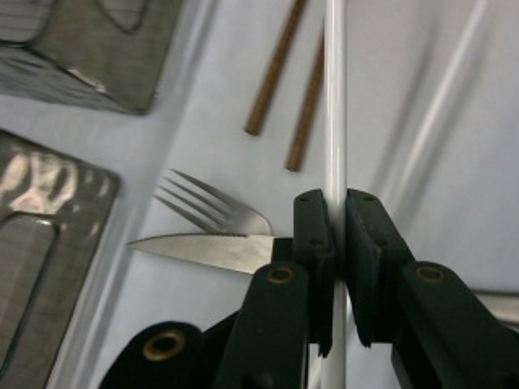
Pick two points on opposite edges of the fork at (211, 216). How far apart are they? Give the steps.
Physical span ~ 2.3 cm
Edges: (204, 230), (225, 193)
Span in pixels = sqrt((225 - 204)**2 + (230 - 193)**2) = 43 px
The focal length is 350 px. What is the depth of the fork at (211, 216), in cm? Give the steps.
Depth = focal length * physical span / span in pixels = 350 * 2.3 / 43 = 18.7 cm
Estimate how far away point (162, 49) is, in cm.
21.7
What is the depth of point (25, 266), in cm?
16.7
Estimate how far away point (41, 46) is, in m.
0.15
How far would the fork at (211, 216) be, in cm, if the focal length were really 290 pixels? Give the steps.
Depth = focal length * physical span / span in pixels = 290 * 2.3 / 43 = 15.5 cm
